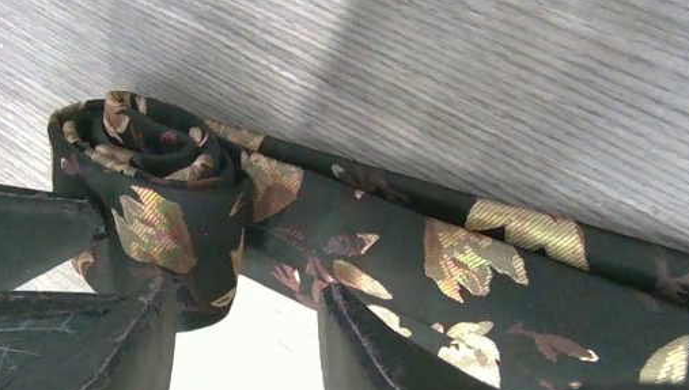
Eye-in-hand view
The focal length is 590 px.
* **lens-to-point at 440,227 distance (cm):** 15.5
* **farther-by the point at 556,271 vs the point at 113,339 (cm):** 5.4
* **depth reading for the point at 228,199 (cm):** 15.4
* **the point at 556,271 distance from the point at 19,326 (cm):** 12.1
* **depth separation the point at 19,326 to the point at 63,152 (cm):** 5.1
